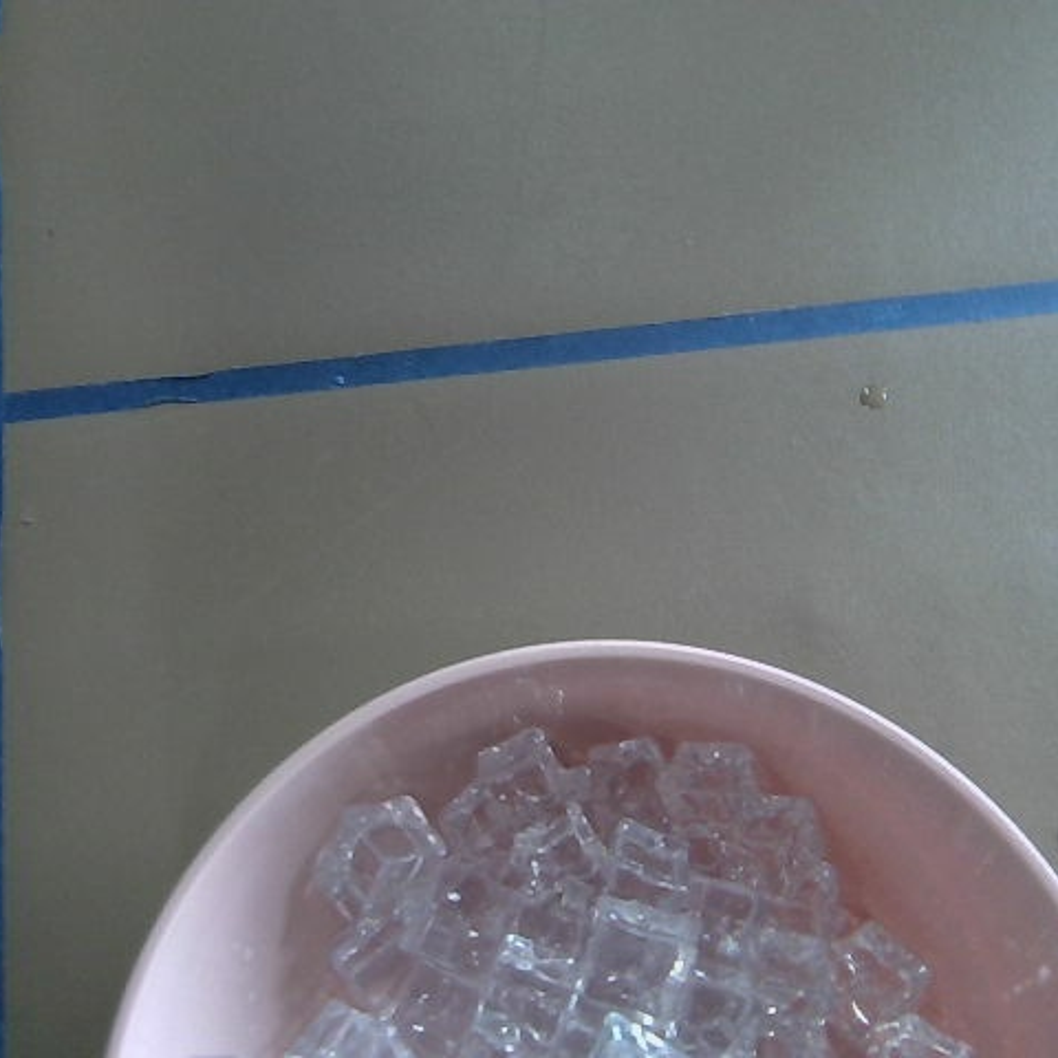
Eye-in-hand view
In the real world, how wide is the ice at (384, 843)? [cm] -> 3.2 cm
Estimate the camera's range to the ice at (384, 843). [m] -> 0.257 m
